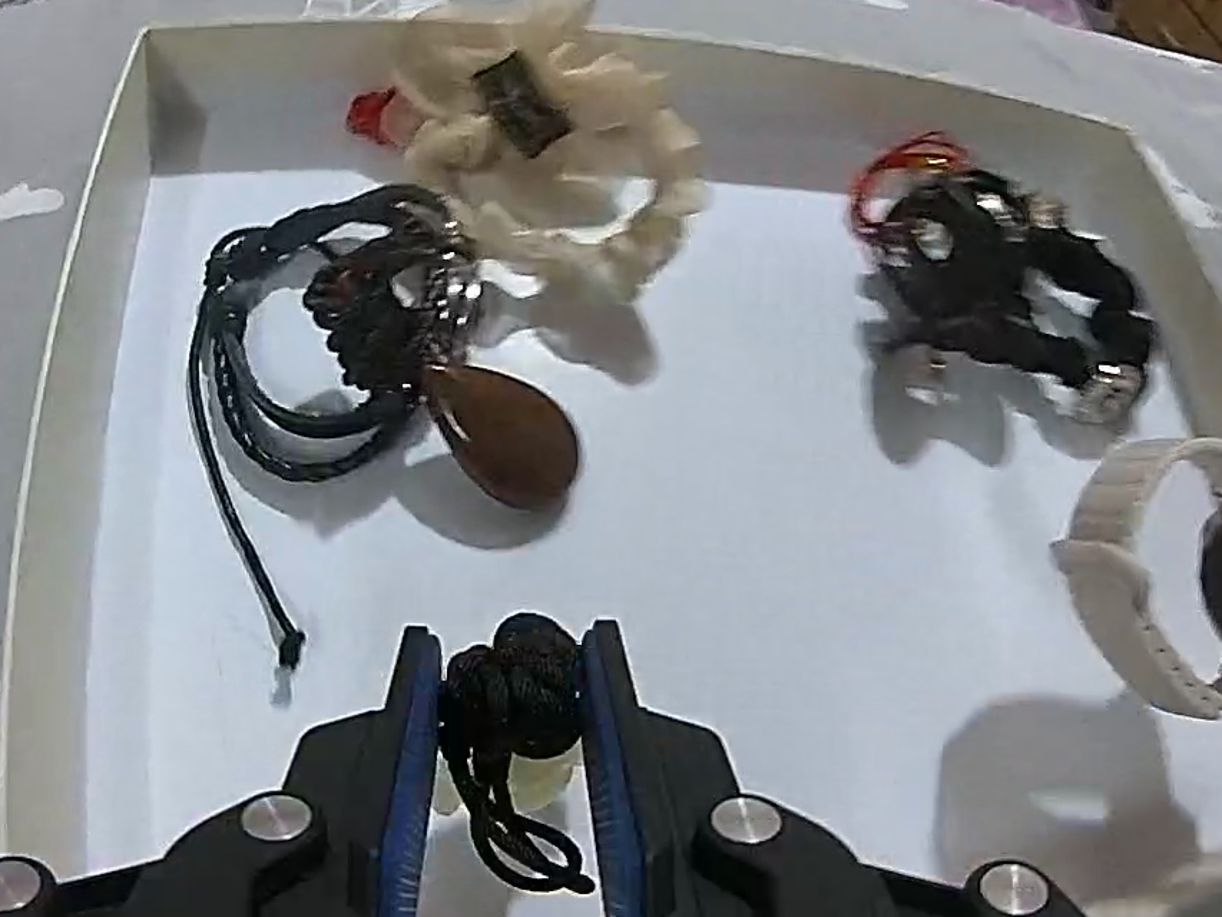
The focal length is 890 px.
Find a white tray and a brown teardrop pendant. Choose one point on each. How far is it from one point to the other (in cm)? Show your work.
White tray: pixel (812, 548), depth ~ 19.3 cm
Brown teardrop pendant: pixel (510, 437), depth ~ 17.8 cm
Gap in the image plane ~ 7.4 cm
Depth gap = 19.3 - 17.8 = 1.5 cm
Total distance = sqrt(gap in the image plane**2 + depth gap**2) = sqrt(7.4**2 + 1.5**2) = 7.6 cm
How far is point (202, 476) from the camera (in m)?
0.183
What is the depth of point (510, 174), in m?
0.214
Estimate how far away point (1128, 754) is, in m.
0.177
